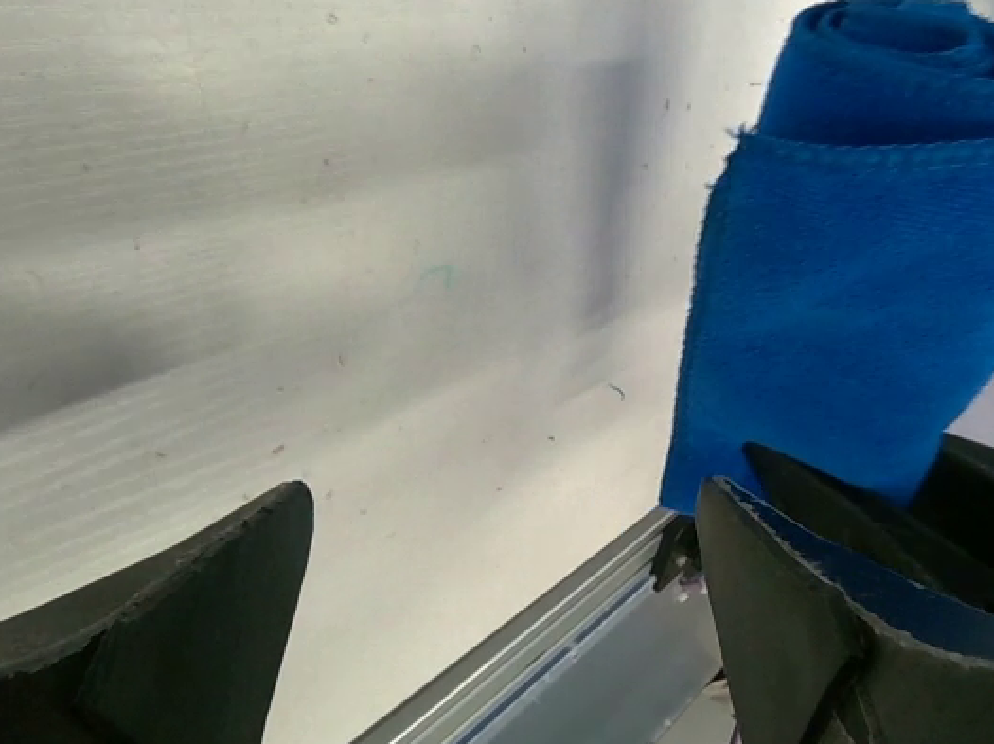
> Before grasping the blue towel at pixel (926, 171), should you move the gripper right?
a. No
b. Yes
b
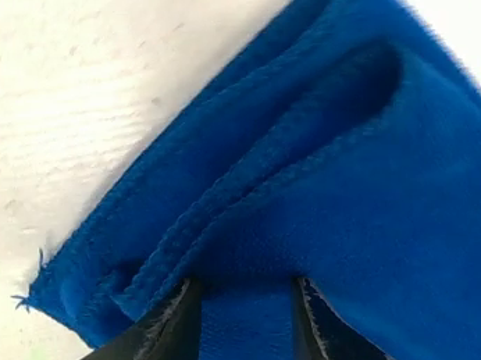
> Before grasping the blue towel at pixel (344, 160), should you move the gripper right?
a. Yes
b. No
a
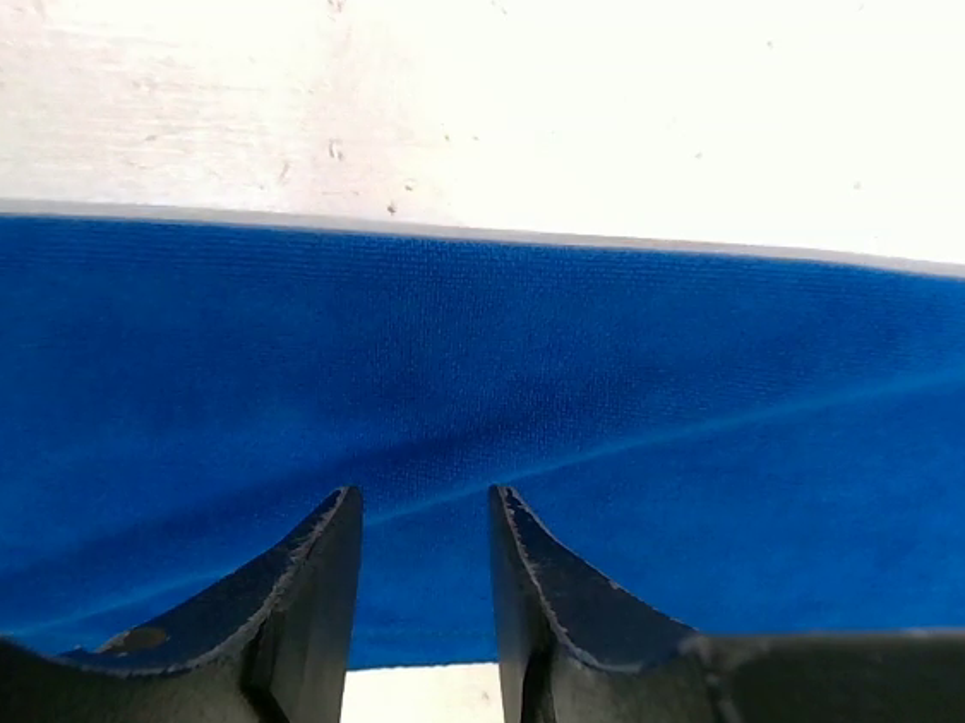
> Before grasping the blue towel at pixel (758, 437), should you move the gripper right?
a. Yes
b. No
a
